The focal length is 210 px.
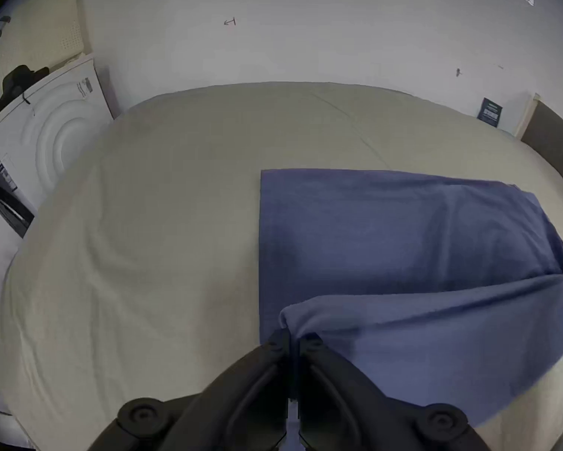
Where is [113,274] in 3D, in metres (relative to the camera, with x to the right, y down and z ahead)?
(-0.197, 0.052, 0.192)

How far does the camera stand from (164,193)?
27.1 cm

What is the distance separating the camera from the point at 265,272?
19.0 cm

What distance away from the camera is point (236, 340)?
5.99 inches

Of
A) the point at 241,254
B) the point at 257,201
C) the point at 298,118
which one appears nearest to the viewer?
the point at 241,254

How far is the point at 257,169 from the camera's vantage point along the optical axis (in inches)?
11.43

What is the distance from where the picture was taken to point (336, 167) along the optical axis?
28.9cm

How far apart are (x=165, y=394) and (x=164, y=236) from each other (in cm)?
16.6

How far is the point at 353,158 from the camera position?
0.304 m

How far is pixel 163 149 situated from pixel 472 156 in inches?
26.73

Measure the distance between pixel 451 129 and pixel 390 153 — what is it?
0.386 m

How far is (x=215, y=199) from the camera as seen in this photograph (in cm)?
25.6

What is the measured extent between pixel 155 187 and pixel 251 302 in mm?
235

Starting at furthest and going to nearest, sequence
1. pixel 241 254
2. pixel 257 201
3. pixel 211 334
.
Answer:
pixel 257 201 > pixel 241 254 > pixel 211 334

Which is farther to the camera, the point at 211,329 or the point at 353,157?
the point at 353,157

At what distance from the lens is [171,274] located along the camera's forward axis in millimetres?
192

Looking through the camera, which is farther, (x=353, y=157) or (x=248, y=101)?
(x=248, y=101)

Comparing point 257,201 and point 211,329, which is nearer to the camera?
point 211,329

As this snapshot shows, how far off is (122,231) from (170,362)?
183 millimetres

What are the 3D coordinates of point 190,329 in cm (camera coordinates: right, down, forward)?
(-8.1, 8.8, 15.8)

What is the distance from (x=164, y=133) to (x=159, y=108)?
28.8 centimetres

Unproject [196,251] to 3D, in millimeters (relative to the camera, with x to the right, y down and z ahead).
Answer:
(-89, 25, 208)

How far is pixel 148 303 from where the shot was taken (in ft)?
0.566
